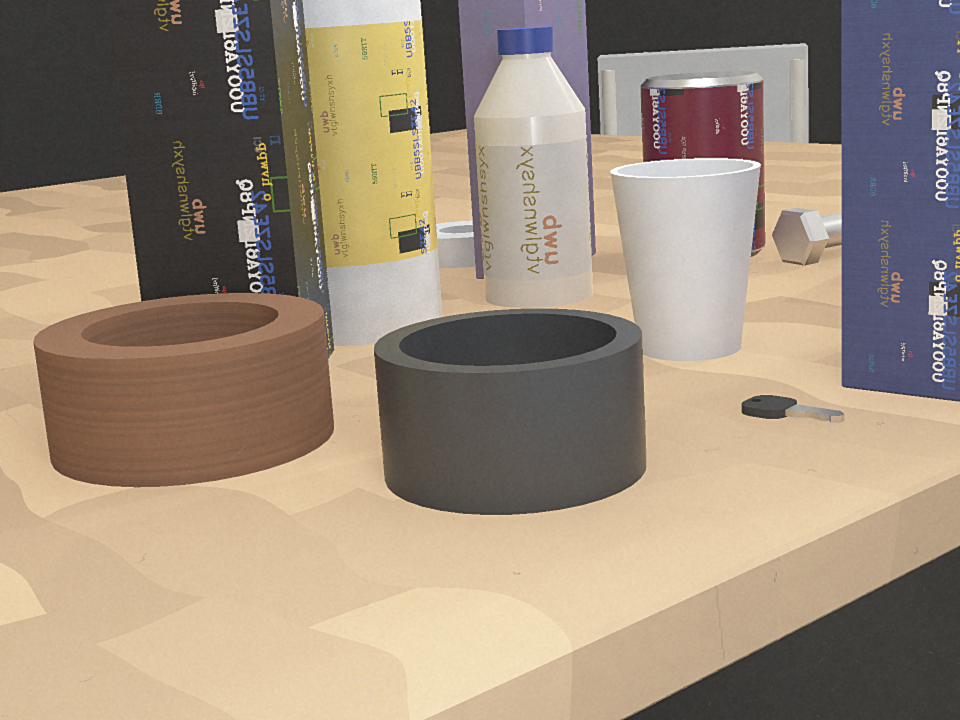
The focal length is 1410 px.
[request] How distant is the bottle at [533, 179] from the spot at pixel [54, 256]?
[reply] 0.45m
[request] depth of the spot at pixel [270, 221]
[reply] 0.60m
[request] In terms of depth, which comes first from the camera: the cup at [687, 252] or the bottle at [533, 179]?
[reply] the cup
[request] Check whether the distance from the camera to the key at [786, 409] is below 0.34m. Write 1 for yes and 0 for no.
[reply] 0
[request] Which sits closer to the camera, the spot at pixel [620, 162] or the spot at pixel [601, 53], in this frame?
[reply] the spot at pixel [620, 162]
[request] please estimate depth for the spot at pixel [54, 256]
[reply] 1.04m
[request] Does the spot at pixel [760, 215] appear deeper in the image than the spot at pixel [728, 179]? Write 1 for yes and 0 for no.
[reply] 1
